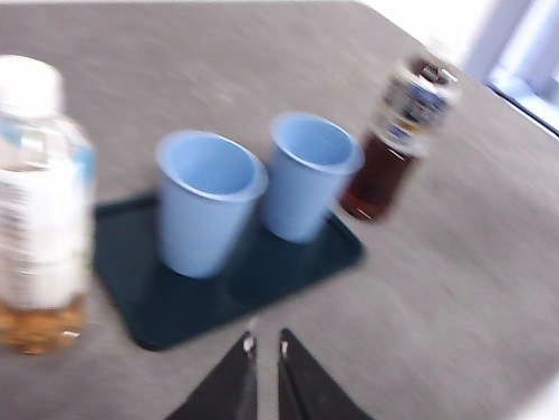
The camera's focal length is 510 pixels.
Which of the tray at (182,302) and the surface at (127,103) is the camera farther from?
the surface at (127,103)
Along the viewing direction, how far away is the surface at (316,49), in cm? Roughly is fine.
around 92 cm
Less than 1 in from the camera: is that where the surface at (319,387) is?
nope
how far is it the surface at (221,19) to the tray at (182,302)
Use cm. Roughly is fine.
around 61 cm
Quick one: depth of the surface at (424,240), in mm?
around 611 mm
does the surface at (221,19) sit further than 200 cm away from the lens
nope
